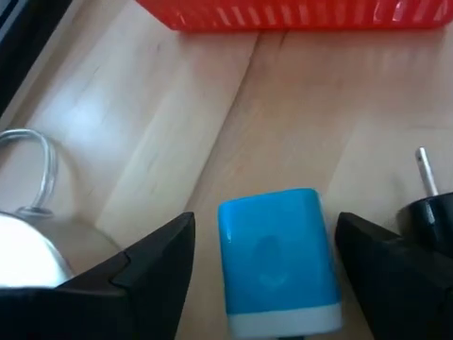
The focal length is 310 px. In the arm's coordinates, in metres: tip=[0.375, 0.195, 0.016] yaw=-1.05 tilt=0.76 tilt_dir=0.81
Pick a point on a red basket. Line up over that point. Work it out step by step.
Red basket: at (209, 15)
Spot straight below the gripper: (268, 226)
Gap right in the picture ≈ -0.020 m
Gap up in the picture ≈ 0.092 m
Picture right, in the arm's axes = (cos(yaw), sin(yaw)) = (cos(-1.05), sin(-1.05)) = (0.498, -0.867)
Picture up, in the arm's axes = (-sin(yaw), cos(yaw)) = (0.867, 0.498)
Move = gap right × picture right + gap up × picture up = -0.020 × (0.498, -0.867) + 0.092 × (0.867, 0.498) = (0.070, 0.063) m
New position = tip + move = (0.375, 0.195) + (0.070, 0.063) = (0.445, 0.258) m
Length of the move = √(0.070² + 0.063²) = 0.094 m
Lined up already (within 0.02 m)? 0.094 ≥ 0.02, so no
